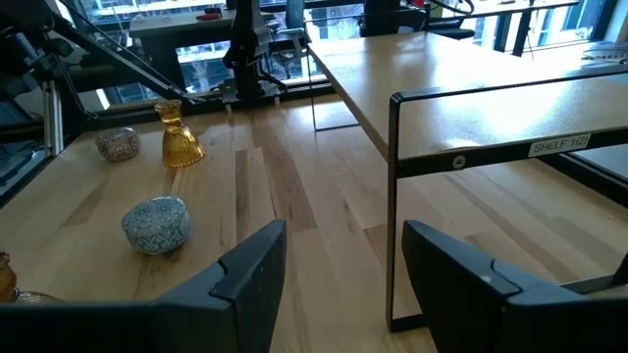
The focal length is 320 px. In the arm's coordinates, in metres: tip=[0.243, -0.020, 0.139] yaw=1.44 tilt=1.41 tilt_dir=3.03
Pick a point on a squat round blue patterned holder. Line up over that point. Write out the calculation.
Squat round blue patterned holder: pixel (155, 224)
Where the gripper would land: below the picture
Offset right in the picture: about -0.188 m
Offset up in the picture: about 0.164 m
Picture right, in the arm's axes = (cos(yaw), sin(yaw)) = (cos(1.44), sin(1.44)) = (0.130, 0.991)
Picture up, in the arm's axes = (-sin(yaw), cos(yaw)) = (-0.991, 0.130)
Move = offset right * picture right + offset up * picture up = -0.188 * (0.130, 0.991) + 0.164 * (-0.991, 0.130) = (-0.187, -0.165) m
Goal = tip + move = (0.243, -0.020) + (-0.187, -0.165) = (0.056, -0.185) m
Distance to move = sqrt((-0.187)^2 + (-0.165)^2) = 0.249 m
Lined up to begin with (within 0.02 m)? 0.249 >= 0.02, so no
